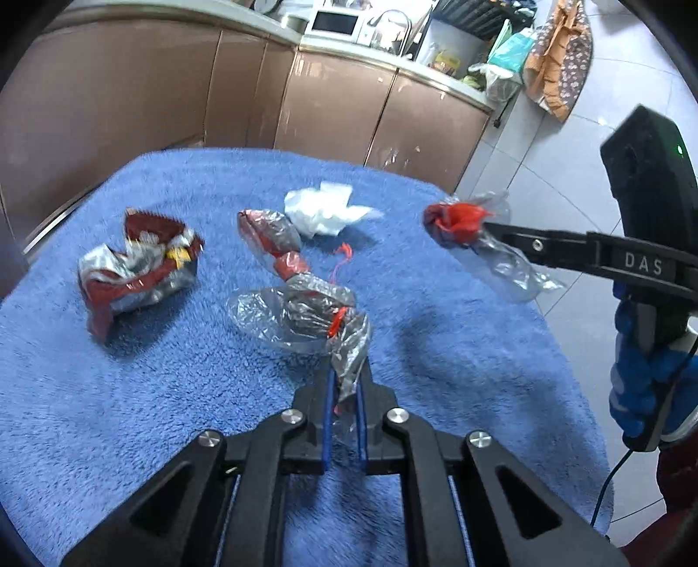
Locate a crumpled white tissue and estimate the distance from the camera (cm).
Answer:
[325,209], 23.3 cm

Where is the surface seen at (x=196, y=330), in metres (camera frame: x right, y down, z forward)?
(-0.096, 0.024, 0.154)

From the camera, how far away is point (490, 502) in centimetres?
4.1

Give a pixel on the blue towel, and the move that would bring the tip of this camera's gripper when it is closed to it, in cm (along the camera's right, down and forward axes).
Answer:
(130, 392), offset (-12.4, 2.2, -2.1)

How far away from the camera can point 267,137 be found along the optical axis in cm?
100.0

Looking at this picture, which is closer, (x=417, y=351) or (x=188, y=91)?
(x=417, y=351)

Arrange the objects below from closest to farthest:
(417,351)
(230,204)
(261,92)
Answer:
(417,351) < (230,204) < (261,92)

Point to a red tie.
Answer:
(337, 322)

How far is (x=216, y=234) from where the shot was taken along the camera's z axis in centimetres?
22.1

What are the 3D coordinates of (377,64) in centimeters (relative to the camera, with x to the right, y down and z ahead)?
(13.0, -95.3, 80.2)

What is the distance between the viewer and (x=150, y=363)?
12.7cm

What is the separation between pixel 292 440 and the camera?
0.238ft

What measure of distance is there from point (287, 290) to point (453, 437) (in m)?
0.107

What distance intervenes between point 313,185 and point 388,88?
925 millimetres

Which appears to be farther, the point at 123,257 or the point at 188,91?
the point at 188,91

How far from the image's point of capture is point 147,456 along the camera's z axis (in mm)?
90

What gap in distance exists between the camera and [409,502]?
5.1cm

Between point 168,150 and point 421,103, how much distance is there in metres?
0.982

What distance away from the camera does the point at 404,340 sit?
0.643 ft

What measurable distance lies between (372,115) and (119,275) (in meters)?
1.161
